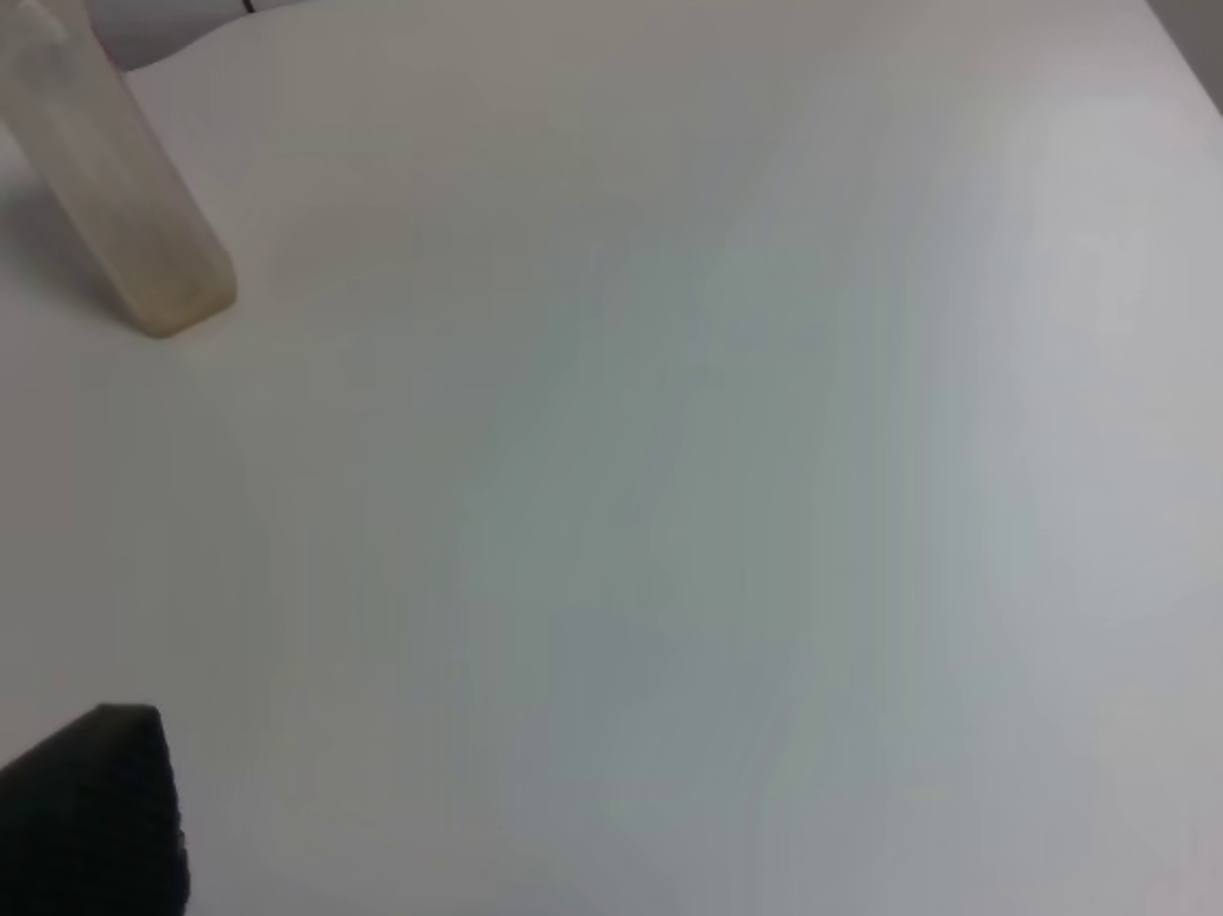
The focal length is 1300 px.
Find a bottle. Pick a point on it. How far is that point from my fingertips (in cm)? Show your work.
Where the fingertips would meet: at (718, 818), depth ≈ 12.0 cm
Bottle: at (114, 181), depth ≈ 48.6 cm
Forward = object depth − fingertip depth = 48.6 − 12.0 = 36.6 cm
Right of the fingertips ≈ -21.5 cm
Down from the fingertips ≈ -14.5 cm
Total distance = √(forward² + right² + down²) = √(36.6² + (-21.5)² + (-14.5)²) = 44.9 cm
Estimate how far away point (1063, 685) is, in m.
0.393
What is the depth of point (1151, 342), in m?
0.477
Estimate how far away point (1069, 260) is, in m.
0.507
